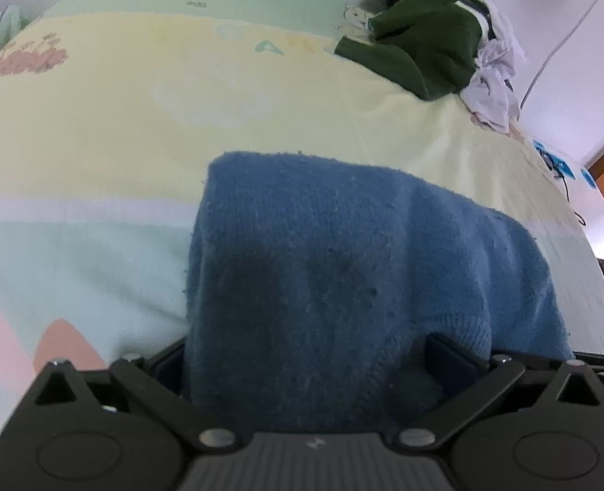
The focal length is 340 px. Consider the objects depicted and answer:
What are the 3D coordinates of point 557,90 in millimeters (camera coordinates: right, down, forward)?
(731, -462, 702)

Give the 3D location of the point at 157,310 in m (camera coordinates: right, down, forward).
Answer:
(-0.071, 0.031, 0.155)

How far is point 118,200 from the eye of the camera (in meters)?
0.18

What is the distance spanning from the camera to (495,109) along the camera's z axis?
40.5cm

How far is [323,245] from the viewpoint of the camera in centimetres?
11.5

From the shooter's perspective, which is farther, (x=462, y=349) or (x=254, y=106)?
(x=254, y=106)

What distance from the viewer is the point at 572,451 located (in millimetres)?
41

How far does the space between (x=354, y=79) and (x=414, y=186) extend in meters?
0.25

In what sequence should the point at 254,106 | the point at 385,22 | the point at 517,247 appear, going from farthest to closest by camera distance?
the point at 385,22, the point at 254,106, the point at 517,247

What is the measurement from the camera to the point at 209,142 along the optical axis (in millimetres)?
227

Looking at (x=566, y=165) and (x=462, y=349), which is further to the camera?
(x=566, y=165)

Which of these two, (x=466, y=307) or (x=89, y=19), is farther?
(x=89, y=19)

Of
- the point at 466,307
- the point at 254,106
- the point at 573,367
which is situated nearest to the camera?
the point at 573,367

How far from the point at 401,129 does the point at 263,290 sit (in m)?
0.27

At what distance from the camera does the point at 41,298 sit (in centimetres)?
13.6

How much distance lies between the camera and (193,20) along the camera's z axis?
1.102ft

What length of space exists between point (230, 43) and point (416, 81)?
0.22 meters

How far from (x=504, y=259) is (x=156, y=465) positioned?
0.18 m

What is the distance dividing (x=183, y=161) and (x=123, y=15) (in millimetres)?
296

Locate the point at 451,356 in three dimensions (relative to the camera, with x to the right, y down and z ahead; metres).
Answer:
(0.053, 0.040, 0.109)

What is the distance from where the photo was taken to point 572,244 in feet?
1.04

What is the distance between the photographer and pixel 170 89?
250 mm

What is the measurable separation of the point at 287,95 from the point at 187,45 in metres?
0.13
